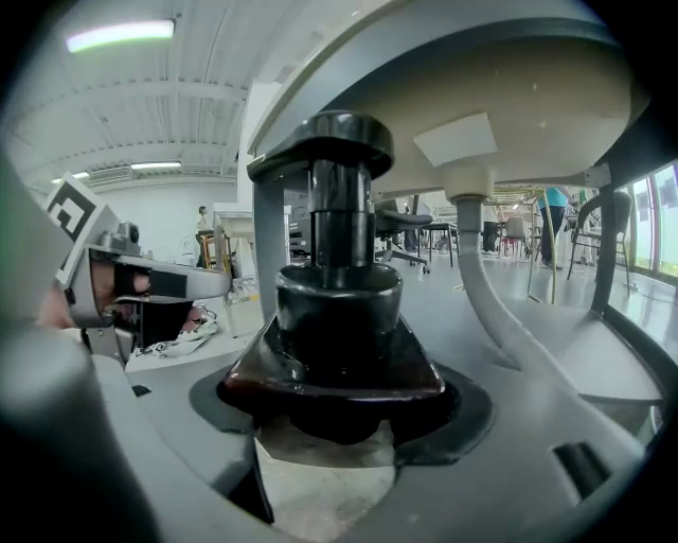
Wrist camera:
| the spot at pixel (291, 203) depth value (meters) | 1.51 |
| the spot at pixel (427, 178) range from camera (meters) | 0.22 |
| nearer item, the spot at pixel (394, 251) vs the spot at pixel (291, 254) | spot at pixel (394, 251) |
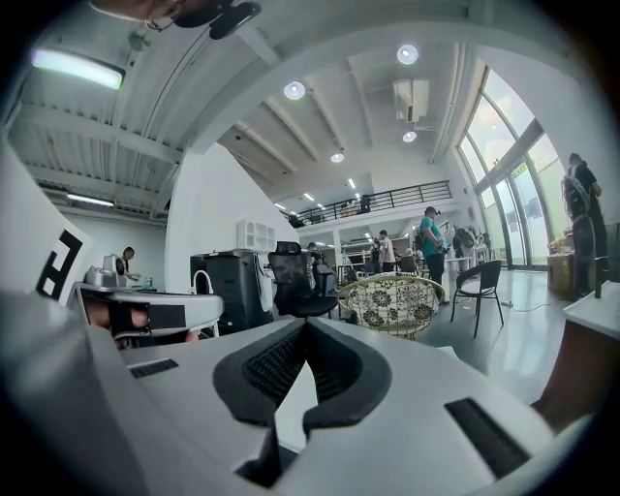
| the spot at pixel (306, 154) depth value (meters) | 5.65 |
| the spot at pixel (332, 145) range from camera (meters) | 5.28 |
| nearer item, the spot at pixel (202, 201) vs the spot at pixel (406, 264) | spot at pixel (202, 201) |
